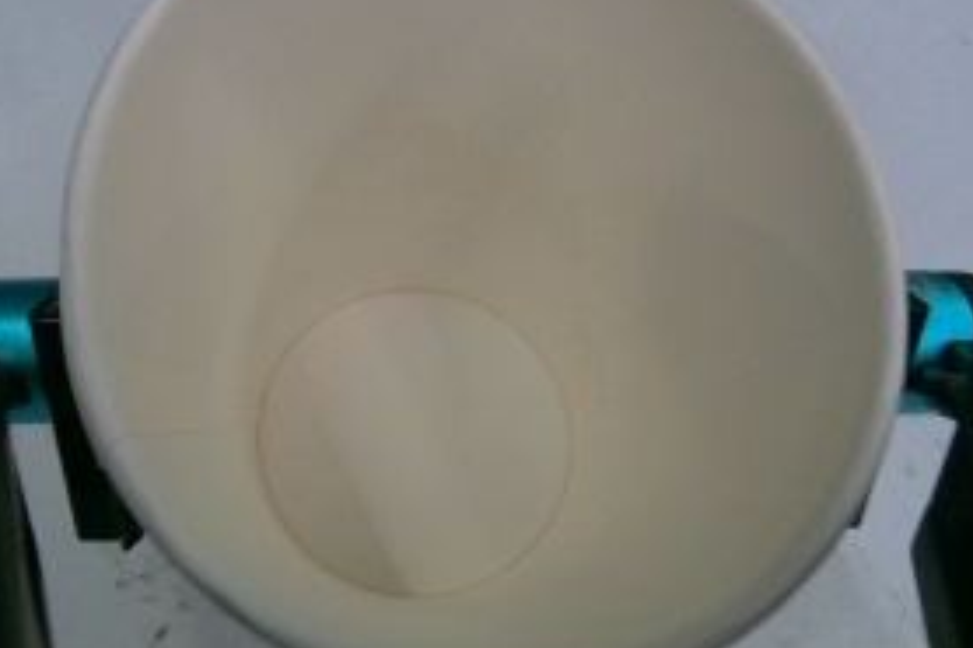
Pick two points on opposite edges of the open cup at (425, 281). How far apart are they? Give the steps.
Real span ≈ 7.3 cm
Edges: (61, 281), (901, 281)
Span in pixels = 901 − 61 = 840 px
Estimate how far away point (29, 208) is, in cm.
17.3
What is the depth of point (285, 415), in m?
0.113
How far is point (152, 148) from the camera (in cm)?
7.2
